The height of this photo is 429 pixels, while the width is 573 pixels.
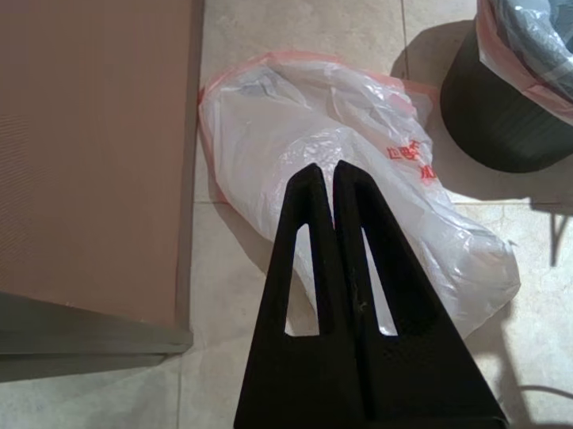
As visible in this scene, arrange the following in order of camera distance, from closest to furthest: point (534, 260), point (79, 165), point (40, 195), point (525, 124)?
point (40, 195) < point (79, 165) < point (525, 124) < point (534, 260)

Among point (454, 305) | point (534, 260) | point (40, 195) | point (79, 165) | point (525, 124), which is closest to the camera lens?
point (40, 195)

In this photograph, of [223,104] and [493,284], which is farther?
[223,104]

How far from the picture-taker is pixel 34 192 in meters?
0.288

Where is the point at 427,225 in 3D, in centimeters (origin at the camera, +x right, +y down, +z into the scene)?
(14.2, 1.1, 52.8)

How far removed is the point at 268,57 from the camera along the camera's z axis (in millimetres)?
722

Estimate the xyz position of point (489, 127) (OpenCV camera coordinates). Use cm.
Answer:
(24.7, -10.7, 63.2)

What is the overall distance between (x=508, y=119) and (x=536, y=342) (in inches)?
11.13

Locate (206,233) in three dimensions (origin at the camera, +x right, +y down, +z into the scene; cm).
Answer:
(-10.3, 2.3, 66.4)

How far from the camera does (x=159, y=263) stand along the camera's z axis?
523mm

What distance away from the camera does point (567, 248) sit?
0.689 meters

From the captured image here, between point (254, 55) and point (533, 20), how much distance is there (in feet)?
1.373

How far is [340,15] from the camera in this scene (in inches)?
30.88

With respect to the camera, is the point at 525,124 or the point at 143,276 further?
the point at 525,124

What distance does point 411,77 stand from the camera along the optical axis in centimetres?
75.8

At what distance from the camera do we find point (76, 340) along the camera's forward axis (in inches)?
13.28

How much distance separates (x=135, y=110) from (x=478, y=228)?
1.153 ft

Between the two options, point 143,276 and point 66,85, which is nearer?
point 66,85

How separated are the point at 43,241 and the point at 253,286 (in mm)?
368

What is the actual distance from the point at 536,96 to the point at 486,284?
18.0 cm

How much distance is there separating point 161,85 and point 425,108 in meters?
0.380

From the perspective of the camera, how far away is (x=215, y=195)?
678mm

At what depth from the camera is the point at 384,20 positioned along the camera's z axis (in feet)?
2.575
